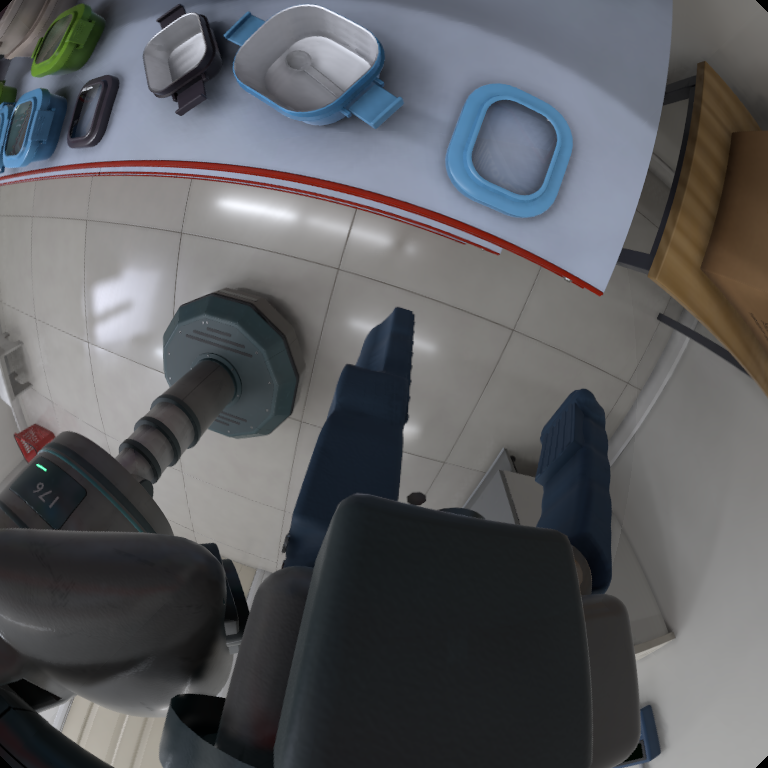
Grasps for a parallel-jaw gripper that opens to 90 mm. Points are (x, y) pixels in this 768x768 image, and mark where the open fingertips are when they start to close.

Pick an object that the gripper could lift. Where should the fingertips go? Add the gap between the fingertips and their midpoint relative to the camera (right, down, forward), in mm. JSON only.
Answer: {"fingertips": [[159, 105], [229, 25]], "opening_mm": 89, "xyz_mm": [-155, -259, 133]}

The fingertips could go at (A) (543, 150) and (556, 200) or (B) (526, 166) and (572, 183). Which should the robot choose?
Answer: B

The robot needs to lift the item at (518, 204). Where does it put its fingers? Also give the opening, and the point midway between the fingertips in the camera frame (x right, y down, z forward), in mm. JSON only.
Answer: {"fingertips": [[440, 121], [491, 140]], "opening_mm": 38, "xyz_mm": [56, -174, 169]}

